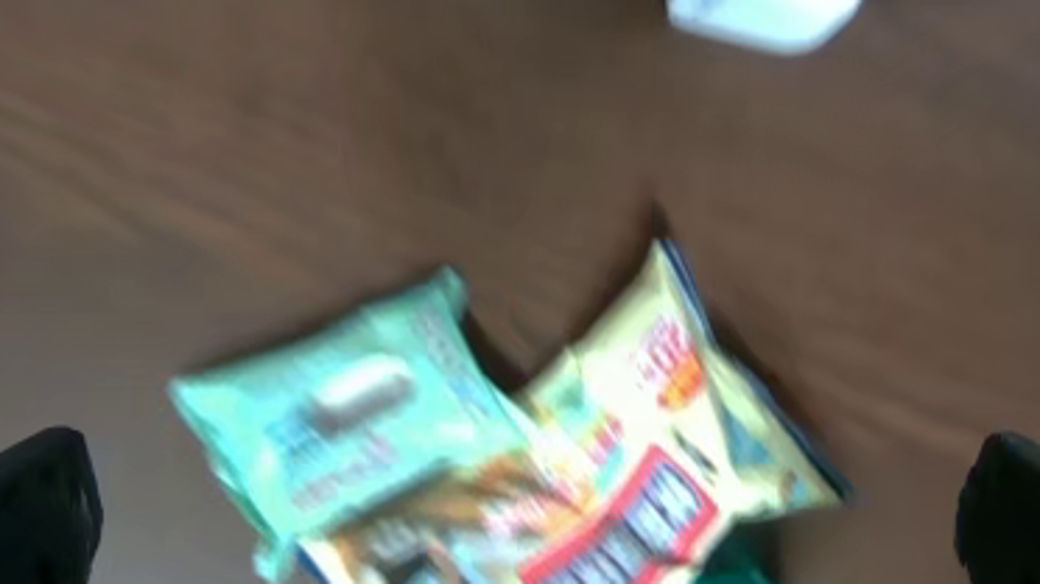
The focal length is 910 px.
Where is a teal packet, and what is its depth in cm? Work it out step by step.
Pixel: (359, 412)
Endpoints: (221, 484), (471, 359)
Span in the image = √((471 − 221)² + (484 − 359)²) = 280 px
Real span ≈ 10.7 cm
Distance = focal length × real span ÷ span in the image = 910 × 10.7 ÷ 280 = 34.8 cm
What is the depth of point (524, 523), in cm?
36.5
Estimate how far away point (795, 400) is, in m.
0.45
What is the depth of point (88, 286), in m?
0.37
